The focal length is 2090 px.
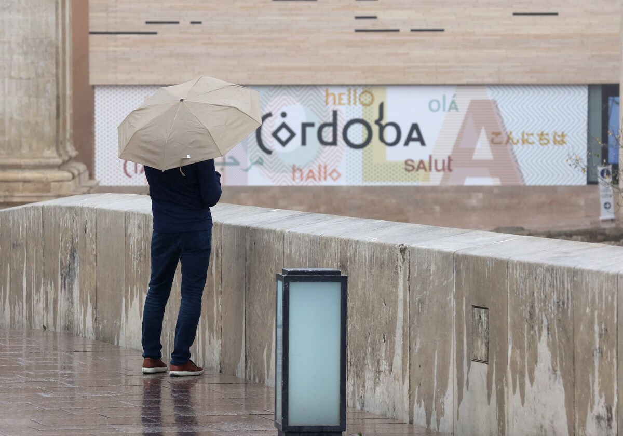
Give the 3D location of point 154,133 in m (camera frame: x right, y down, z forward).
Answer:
(-0.87, -0.47, 11.63)

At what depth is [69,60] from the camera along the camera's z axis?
27.7 meters

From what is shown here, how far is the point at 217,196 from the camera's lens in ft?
38.6

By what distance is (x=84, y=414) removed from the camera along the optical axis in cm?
1064

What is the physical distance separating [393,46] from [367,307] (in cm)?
4189

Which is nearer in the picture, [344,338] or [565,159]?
[344,338]

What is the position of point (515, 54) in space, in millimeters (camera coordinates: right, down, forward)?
(5176, -4137, 52906)

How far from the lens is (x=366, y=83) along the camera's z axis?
52.7 metres

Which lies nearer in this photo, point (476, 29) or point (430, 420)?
point (430, 420)

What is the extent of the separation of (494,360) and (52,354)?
226 inches

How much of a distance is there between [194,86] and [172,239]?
0.92 m

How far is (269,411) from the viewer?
10836 mm

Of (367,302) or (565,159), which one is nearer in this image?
(367,302)

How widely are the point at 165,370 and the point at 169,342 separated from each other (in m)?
1.03

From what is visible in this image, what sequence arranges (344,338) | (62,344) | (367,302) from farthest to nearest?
(62,344), (367,302), (344,338)

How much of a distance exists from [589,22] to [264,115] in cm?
853

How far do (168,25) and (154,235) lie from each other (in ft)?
131

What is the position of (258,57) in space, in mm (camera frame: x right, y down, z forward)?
(-1310, -3981, 51906)

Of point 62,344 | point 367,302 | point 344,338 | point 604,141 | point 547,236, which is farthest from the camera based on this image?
point 604,141

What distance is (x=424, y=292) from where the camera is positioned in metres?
9.97

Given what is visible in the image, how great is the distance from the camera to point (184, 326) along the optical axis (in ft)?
39.5

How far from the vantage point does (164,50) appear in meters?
51.8

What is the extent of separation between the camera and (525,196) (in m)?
53.7
